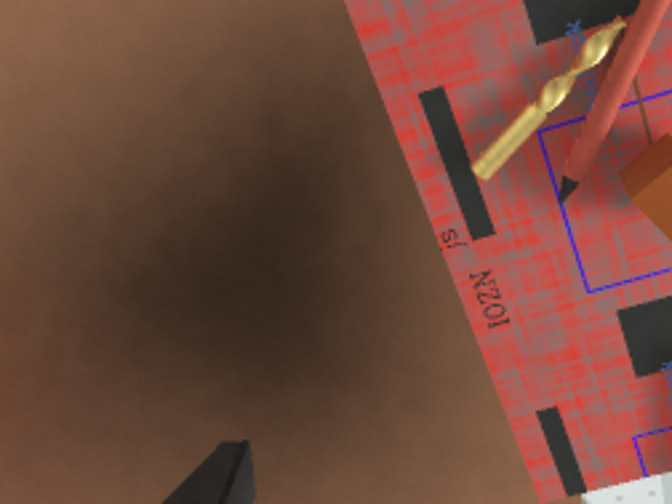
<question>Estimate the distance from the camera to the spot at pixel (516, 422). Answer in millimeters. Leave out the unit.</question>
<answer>408</answer>
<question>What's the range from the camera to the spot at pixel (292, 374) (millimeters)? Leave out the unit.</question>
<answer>1361</answer>
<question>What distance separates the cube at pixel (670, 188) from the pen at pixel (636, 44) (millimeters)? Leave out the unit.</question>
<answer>60</answer>
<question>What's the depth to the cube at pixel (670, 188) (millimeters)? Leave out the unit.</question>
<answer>305</answer>
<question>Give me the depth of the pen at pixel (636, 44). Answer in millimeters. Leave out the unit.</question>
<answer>296</answer>
